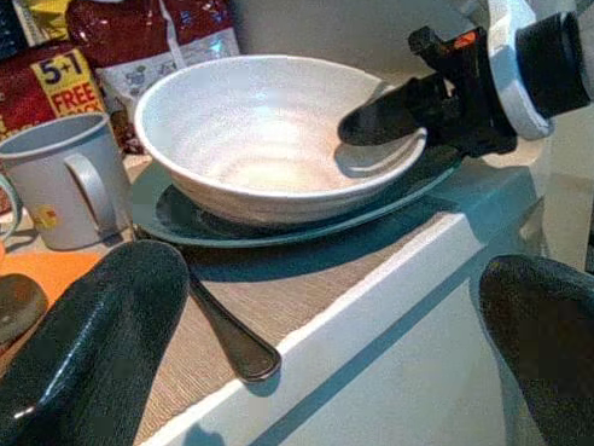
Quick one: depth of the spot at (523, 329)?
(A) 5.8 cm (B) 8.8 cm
B
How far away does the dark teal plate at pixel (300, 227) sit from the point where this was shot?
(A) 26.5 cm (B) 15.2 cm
A
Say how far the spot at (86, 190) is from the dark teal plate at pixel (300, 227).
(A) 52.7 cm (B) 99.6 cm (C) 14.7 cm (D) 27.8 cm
C
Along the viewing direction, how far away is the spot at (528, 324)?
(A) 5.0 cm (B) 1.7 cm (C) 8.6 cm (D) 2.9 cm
C
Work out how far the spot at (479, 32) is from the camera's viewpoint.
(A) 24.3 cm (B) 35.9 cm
A
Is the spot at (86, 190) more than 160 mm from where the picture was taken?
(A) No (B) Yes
B
